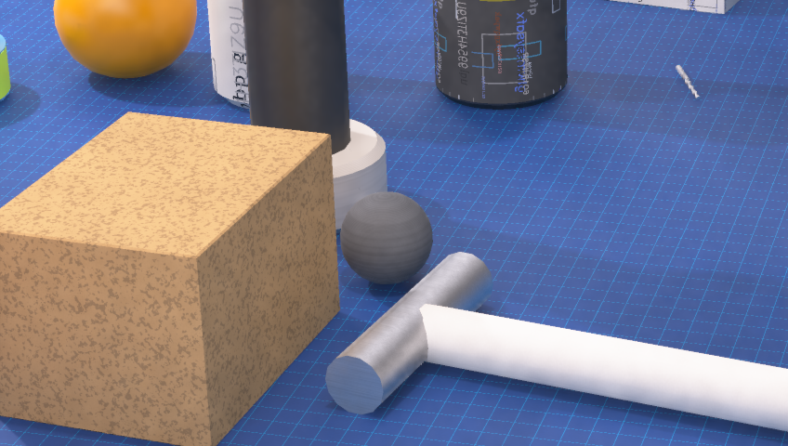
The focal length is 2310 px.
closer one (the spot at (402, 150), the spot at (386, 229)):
spot at (386, 229)
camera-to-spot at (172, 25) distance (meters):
1.31
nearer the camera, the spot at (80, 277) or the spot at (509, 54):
spot at (80, 277)
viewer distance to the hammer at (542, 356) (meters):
0.96
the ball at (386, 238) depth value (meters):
1.05
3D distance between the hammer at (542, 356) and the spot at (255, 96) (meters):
0.24
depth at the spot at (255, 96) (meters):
1.12
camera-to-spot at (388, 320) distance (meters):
0.98
